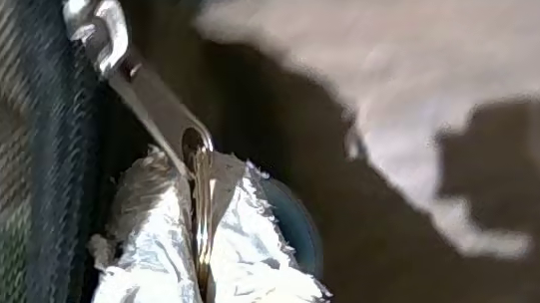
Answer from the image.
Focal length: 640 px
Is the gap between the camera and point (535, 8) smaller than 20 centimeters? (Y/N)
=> N.
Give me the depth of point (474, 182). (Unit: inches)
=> Approx. 10.0 inches.
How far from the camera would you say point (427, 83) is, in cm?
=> Approx. 25.9 centimeters.
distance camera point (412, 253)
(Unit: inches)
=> Approx. 10.0 inches.
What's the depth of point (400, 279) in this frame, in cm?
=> Approx. 25.5 centimeters.
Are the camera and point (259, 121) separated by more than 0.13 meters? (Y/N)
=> Y.
